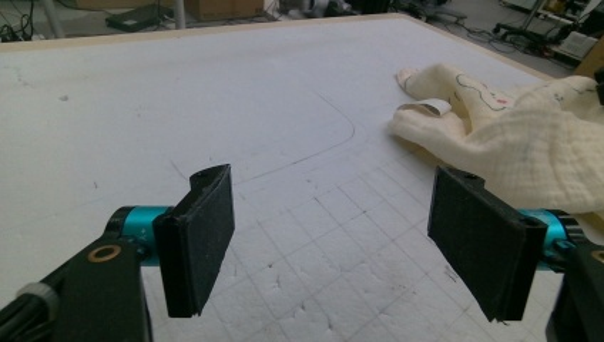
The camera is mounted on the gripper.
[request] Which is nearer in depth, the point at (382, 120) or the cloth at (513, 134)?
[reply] The cloth at (513, 134)
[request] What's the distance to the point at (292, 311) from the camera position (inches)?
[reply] 5.4 in
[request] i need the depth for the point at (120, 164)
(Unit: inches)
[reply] 7.3 in
